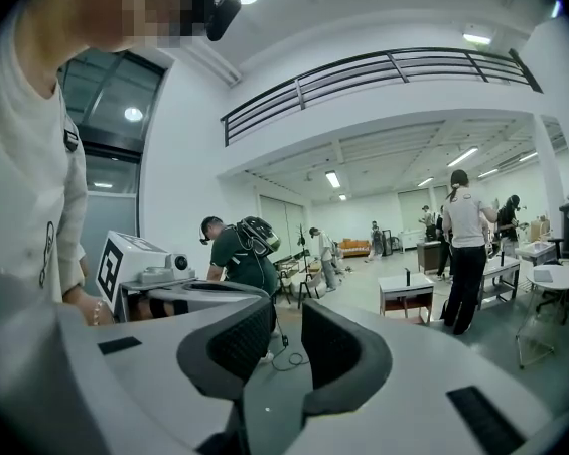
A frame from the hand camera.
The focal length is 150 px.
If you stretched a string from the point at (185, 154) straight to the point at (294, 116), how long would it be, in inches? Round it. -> about 67 in
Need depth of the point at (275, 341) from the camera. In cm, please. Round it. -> about 159 cm
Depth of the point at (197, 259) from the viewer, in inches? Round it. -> about 81 in
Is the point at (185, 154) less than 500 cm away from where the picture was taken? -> yes
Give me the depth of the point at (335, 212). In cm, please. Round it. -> about 590 cm
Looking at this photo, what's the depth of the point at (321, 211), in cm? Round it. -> about 609 cm
